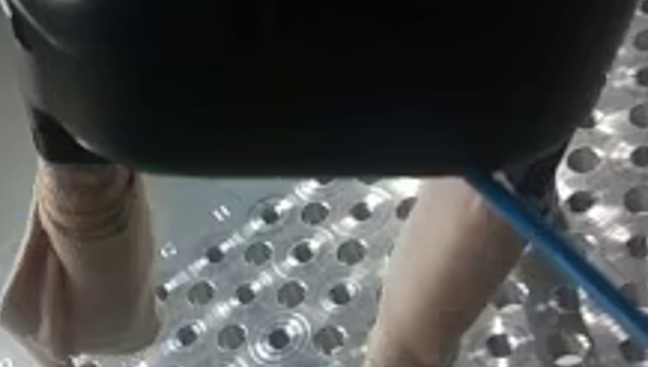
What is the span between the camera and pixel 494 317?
0.715 feet

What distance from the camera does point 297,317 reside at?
0.24 metres

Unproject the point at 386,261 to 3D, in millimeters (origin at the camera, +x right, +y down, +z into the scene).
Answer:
(16, 20, 240)

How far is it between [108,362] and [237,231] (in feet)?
0.17

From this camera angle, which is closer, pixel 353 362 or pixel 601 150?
pixel 353 362

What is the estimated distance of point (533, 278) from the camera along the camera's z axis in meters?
0.22

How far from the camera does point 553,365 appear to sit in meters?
0.20

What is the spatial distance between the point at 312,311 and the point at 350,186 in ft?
0.14

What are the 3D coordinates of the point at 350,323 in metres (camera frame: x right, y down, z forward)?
(0.007, 0.035, 0.229)

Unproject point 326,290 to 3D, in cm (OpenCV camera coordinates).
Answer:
(0.1, 2.8, 23.9)

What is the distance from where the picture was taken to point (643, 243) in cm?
22.0

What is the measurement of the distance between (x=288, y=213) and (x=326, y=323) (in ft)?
0.14

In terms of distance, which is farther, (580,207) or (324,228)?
(324,228)

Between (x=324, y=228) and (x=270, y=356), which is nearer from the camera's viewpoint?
(x=270, y=356)

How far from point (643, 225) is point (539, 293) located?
2.9 cm

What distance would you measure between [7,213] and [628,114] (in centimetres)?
126.7

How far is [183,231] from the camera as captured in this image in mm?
271

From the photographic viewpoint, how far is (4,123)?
1.54 m

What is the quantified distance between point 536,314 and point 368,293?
4.2 centimetres

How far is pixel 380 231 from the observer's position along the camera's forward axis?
24.7 cm

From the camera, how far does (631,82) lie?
0.26 meters
